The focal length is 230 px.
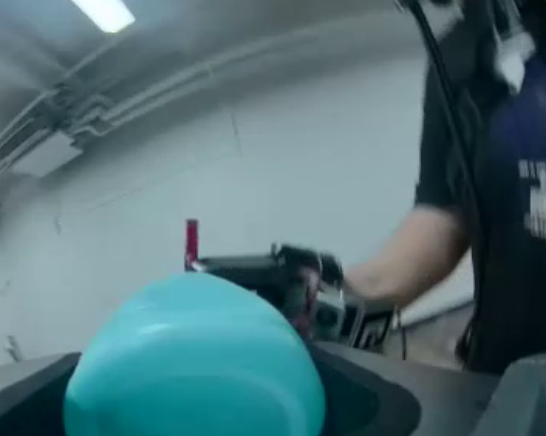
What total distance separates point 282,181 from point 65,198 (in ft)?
10.79

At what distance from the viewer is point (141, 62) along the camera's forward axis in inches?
86.95

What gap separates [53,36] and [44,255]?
3358 millimetres

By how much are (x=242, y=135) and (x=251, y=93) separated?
0.58m

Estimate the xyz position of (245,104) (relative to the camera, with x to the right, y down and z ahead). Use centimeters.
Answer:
(-28.8, -141.4, 276.6)

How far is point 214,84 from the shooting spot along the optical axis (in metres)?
2.35

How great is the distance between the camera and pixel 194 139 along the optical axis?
2.73 meters

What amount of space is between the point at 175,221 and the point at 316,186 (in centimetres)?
169.3

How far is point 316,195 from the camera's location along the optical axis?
8.702ft

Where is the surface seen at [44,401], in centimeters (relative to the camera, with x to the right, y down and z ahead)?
(-12.6, 11.3, 7.0)

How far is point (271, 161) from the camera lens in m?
2.69

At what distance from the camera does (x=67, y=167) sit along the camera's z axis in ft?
8.96

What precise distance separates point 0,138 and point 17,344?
4054mm

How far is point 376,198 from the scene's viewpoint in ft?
8.66

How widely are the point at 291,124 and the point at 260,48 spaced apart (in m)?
0.91

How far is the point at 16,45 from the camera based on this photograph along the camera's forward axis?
1145mm

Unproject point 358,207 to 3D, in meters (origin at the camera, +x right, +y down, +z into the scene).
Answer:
(0.934, -0.112, 2.635)

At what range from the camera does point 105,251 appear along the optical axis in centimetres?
261.4
